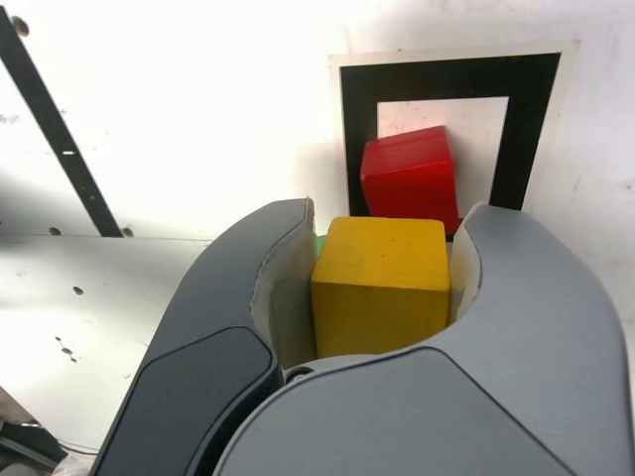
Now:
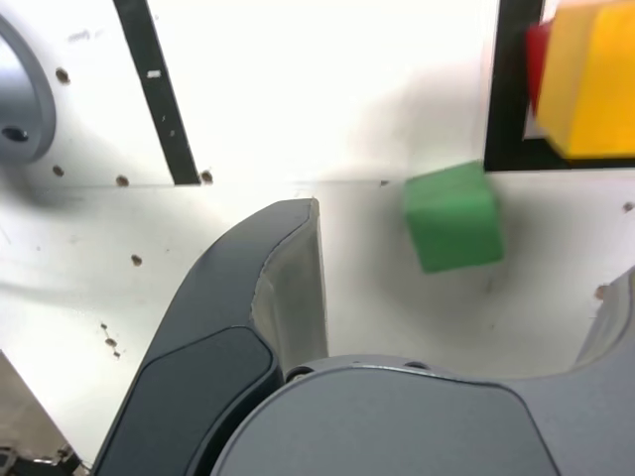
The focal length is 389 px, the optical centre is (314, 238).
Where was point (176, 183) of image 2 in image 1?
[102, 235]
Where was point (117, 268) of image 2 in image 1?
[62, 295]
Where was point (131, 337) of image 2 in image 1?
[84, 347]
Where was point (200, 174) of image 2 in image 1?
[122, 229]
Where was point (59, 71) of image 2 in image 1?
out of view
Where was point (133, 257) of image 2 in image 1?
[75, 288]
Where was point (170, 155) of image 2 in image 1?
[93, 214]
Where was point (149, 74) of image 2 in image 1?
[64, 153]
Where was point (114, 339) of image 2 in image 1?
[69, 349]
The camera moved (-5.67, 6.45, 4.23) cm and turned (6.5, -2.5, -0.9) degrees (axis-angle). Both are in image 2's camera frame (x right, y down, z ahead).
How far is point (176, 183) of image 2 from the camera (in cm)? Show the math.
In image 1: (102, 235)
Lens distortion: small
With the camera's turn undone = (102, 235) rotated by (-6.5, 2.5, 0.9) degrees = (122, 276)
Disparity in y = 276 - 183 = 93 px
Pixels from centre = 276 - 238 = 38 px
Depth = (focal length * move down - pixels from centre * move ahead) / disparity = (389 * 6.45 - 38 * 4.23) / 93 = (2509.05 - 160.74) / 93 = 2348.31 / 93 = 25.3 cm
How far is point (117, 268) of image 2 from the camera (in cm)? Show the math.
In image 1: (62, 295)
Lens distortion: small
With the camera's turn undone = (62, 295) rotated by (-6.5, 2.5, 0.9) degrees = (79, 335)
Disparity in y = 335 - 268 = 67 px
Pixels from centre = 335 - 238 = 97 px
Depth = (focal length * move down - pixels from centre * move ahead) / disparity = (389 * 6.45 - 97 * 4.23) / 67 = (2509.05 - 410.31) / 67 = 2098.74 / 67 = 31.3 cm
